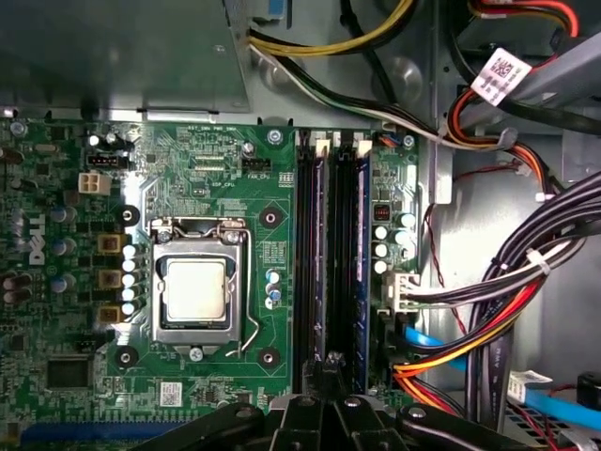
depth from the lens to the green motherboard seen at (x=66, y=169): 19.3 centimetres.
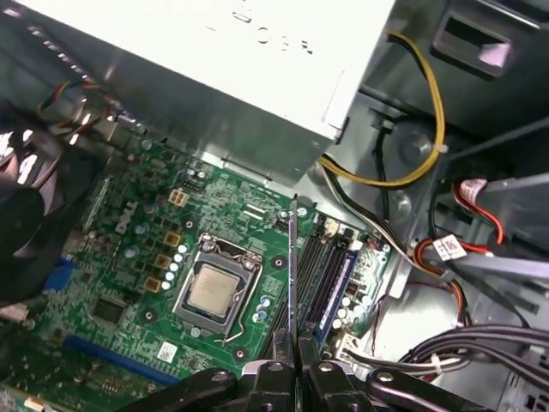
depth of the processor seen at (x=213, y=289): 25.4 centimetres.
